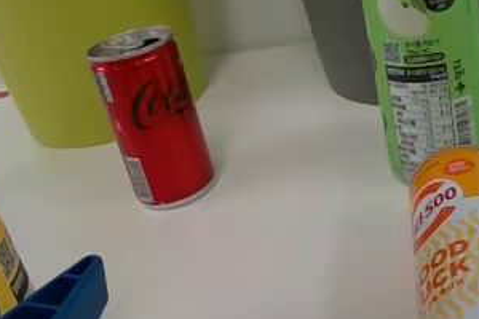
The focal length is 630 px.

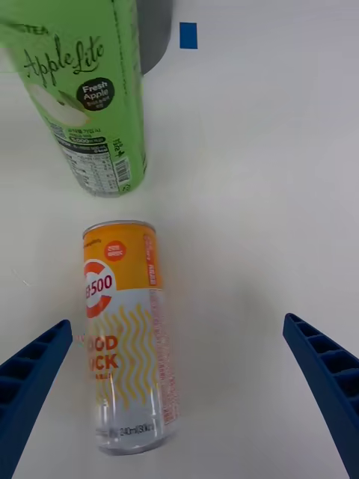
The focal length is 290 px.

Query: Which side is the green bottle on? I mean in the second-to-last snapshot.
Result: right
